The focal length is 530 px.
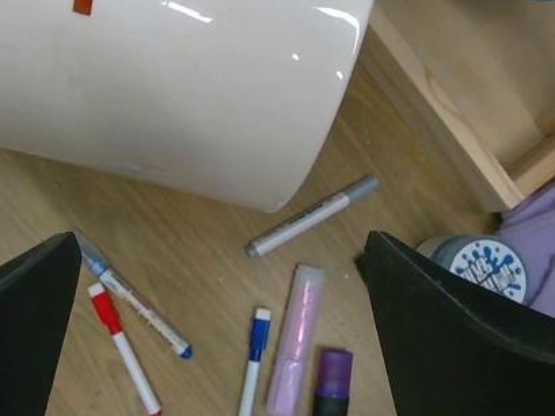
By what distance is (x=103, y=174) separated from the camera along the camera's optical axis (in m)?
0.42

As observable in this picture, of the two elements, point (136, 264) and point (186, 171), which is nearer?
point (186, 171)

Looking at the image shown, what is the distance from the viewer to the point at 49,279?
0.12 metres

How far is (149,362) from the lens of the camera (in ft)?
1.37

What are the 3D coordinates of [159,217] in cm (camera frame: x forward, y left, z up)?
(42.5, 9.5, -0.7)

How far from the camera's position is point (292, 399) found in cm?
41.7

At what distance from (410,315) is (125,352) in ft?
1.10

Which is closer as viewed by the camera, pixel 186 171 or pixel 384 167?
pixel 186 171

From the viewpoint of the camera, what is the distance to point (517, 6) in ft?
1.58

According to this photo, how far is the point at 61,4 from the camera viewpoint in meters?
0.19

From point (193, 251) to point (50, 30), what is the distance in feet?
0.83

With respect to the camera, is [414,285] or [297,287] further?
[297,287]

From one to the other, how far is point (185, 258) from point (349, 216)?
0.14 m

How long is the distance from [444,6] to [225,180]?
0.32 meters

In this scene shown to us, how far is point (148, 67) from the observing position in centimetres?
20.7

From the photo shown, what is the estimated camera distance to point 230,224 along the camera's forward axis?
434 mm

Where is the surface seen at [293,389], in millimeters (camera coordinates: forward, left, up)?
(418, -12, -138)
